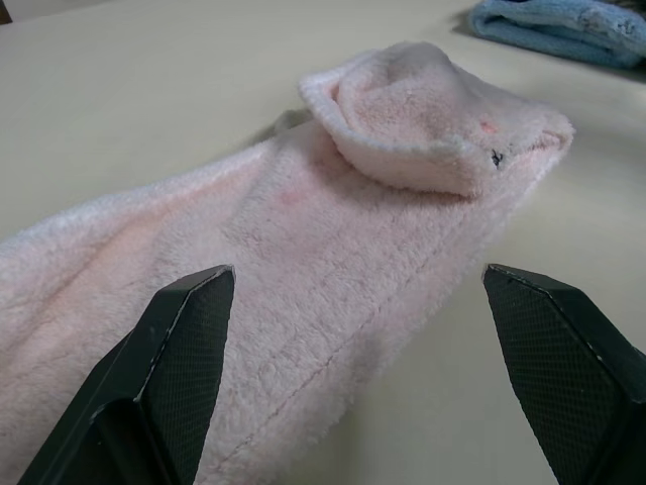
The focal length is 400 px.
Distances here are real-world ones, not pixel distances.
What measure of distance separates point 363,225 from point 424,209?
2.9 cm

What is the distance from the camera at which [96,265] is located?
0.140m

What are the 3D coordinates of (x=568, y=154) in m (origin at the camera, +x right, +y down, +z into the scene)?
(0.143, -0.053, 0.230)

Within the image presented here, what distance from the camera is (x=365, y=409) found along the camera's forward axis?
0.121 metres

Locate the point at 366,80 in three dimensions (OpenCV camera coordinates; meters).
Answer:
(0.022, -0.085, 0.205)

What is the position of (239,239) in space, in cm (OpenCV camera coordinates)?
(-3.3, -0.2, 15.9)

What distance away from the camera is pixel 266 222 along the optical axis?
0.167m

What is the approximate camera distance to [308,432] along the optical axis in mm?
114

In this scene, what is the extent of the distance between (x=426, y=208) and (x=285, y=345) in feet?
0.292

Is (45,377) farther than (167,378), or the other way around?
(45,377)

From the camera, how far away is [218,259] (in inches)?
5.92

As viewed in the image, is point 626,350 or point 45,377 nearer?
point 626,350

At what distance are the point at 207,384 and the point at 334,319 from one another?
0.208 feet

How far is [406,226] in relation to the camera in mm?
170

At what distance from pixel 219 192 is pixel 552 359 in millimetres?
143

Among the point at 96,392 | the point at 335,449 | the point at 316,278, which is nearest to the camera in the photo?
the point at 96,392

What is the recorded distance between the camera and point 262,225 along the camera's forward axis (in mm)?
165

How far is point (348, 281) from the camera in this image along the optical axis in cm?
15.1

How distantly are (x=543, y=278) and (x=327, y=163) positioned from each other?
124mm

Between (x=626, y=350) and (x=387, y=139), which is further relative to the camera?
(x=387, y=139)

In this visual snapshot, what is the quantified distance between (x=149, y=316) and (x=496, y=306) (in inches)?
3.07

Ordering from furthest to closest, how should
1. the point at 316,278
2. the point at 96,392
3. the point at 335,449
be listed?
the point at 316,278 → the point at 335,449 → the point at 96,392

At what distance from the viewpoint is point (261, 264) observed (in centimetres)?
15.2
